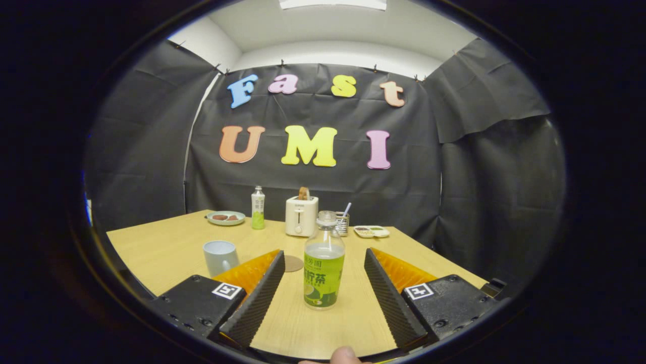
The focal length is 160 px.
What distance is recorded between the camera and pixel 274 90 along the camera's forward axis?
0.97 m

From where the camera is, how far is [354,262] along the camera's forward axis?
418 mm

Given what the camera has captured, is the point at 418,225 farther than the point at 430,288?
Yes

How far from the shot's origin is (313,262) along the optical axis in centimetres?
18.8

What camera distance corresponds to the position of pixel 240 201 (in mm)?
922

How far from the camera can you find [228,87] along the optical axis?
3.119 ft

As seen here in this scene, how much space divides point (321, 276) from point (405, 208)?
86.4 centimetres

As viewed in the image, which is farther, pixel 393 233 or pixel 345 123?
pixel 345 123

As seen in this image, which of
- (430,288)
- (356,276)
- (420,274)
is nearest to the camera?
(430,288)

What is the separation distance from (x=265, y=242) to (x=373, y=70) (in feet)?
5.28

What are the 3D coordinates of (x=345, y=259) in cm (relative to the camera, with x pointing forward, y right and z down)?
(43.8, 5.5, 25.2)

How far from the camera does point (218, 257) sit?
0.23m

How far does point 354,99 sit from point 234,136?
898 mm

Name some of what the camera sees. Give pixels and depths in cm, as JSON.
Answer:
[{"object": "upright bottle", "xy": [324, 262], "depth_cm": 18.5}]

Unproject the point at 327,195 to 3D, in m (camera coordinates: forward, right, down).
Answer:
(0.957, -0.002, 0.071)

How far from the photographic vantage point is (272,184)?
37.15 inches

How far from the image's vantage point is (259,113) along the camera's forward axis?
38.43 inches

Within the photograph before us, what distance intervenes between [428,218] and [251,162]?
1193 millimetres
